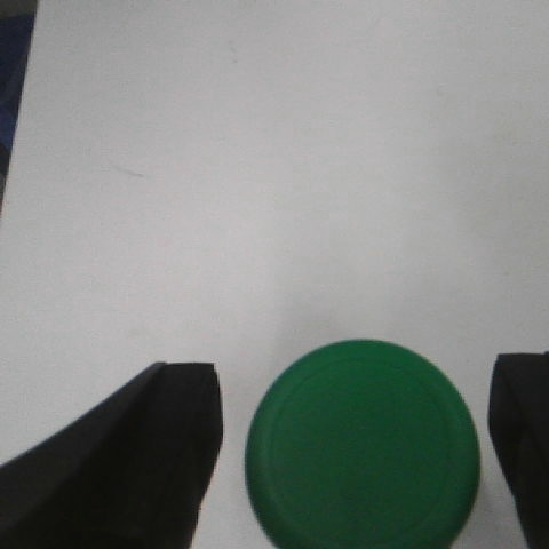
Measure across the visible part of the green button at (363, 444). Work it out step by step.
Actual size ≈ 4.2 cm
Edge pixels: (247, 444), (478, 444)
Size in the image = 478 − 247 = 231 px
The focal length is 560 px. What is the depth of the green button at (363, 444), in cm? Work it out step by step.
Depth = focal length × actual size / size in the image = 560 × 4.2 / 231 = 10.2 cm
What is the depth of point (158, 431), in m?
0.088
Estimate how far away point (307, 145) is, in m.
0.227
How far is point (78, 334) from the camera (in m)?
0.194
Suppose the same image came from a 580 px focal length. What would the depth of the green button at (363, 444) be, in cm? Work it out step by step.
Depth = focal length × actual size / size in the image = 580 × 4.2 / 231 = 10.5 cm
